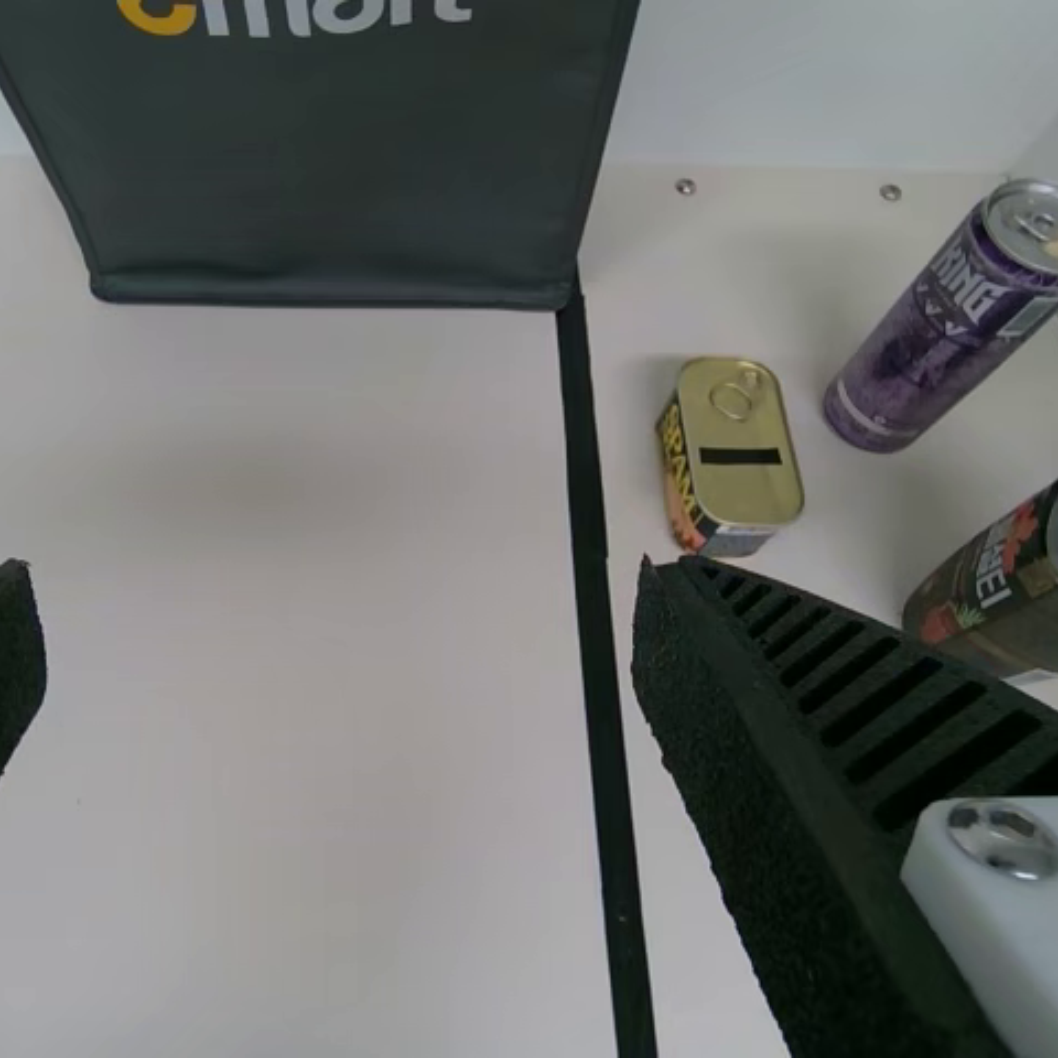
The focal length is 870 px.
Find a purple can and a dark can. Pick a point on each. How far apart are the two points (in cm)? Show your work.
Purple can: pixel (1023, 252), depth ≈ 37.2 cm
Dark can: pixel (1012, 605), depth ≈ 37.0 cm
Difference in the image plane ≈ 15.3 cm
Depth difference = 37.2 - 37.0 = 0.2 cm
Total distance = √(difference in the image plane² + depth difference²) = √(15.3² + 0.2²) = 15.3 cm
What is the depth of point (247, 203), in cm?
46.9
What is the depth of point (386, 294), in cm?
52.8
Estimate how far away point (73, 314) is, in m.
0.533
